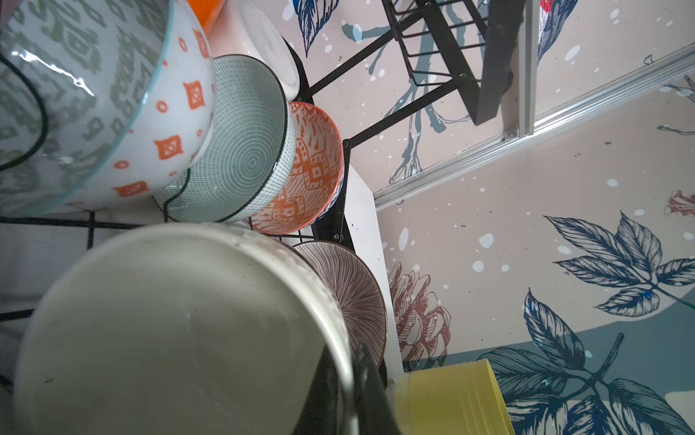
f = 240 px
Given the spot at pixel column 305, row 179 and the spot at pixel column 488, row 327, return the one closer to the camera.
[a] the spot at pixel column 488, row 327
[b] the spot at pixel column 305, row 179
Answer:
b
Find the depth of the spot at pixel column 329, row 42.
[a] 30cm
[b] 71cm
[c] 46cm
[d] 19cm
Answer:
c
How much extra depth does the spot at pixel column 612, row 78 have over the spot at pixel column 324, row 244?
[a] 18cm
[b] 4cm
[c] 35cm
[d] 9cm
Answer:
c
